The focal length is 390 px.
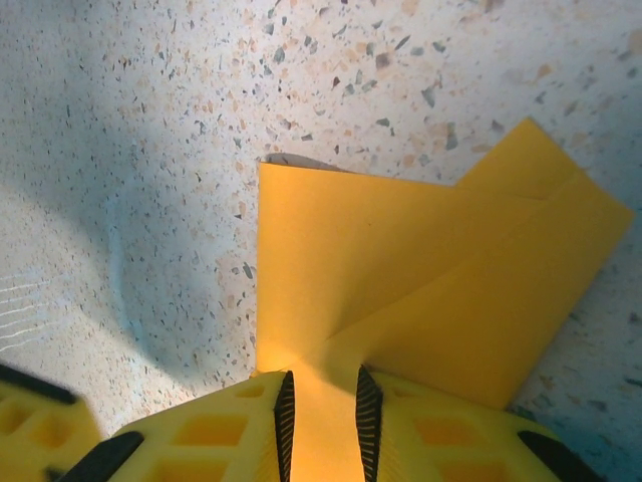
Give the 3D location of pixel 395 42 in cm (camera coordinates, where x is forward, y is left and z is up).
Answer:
(7.4, -1.4, 3.8)

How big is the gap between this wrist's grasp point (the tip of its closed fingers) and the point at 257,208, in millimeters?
51

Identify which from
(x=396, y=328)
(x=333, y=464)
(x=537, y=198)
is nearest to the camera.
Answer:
(x=537, y=198)

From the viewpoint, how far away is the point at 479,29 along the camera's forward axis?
64mm

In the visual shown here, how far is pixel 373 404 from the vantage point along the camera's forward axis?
7.6 cm

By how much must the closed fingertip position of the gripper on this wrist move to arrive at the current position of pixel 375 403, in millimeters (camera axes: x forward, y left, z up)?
(-18, -9, 4)

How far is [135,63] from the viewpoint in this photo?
5.34 inches

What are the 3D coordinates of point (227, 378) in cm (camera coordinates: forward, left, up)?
(13.4, 3.2, -4.5)

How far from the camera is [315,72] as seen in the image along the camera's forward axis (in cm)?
8.7

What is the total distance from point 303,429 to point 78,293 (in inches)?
6.78

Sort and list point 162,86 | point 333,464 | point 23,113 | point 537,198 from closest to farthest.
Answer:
1. point 537,198
2. point 333,464
3. point 162,86
4. point 23,113

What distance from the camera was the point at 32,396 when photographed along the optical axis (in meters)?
0.119

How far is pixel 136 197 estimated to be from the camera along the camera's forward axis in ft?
0.500

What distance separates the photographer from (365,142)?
0.270ft

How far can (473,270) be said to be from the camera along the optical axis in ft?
0.228

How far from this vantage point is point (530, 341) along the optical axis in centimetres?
6.7

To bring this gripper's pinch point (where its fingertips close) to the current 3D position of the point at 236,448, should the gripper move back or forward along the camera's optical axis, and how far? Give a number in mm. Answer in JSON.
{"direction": "back", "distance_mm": 33}

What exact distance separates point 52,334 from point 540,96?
12.40 inches

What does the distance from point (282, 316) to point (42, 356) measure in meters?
0.289

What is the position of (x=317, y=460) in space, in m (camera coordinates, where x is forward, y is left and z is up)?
(0.107, 0.001, -0.059)

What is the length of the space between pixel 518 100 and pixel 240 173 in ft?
0.237

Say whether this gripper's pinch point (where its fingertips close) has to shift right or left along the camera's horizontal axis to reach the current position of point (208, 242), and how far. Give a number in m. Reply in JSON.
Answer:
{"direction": "left", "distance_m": 0.038}

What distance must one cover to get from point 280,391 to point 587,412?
0.054m

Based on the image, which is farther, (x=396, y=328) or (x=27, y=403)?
(x=27, y=403)

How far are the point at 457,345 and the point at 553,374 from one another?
0.016 metres

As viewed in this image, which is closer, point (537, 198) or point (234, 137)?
point (537, 198)
